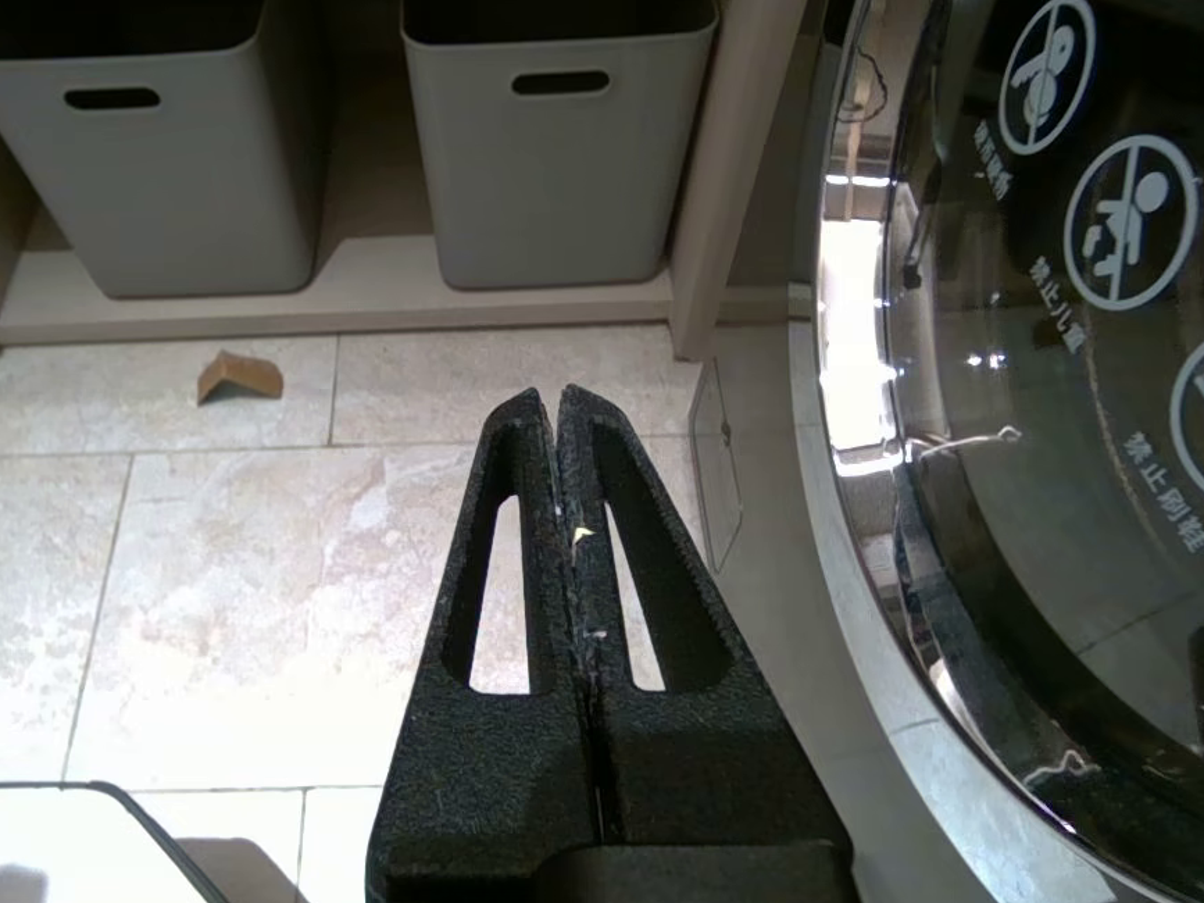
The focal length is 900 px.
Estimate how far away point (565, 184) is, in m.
0.828
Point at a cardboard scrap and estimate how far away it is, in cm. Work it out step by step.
Pixel: (236, 370)
Opposite edges: (198, 379), (280, 371)
Span in pixels = √((280 - 198)² + (379 - 371)²) = 82 px
Actual span ≈ 8.2 cm
Distance = focal length · actual span / span in pixels = 900 · 8.2 / 82 = 90.0 cm
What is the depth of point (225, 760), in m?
0.743
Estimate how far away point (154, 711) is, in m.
0.765
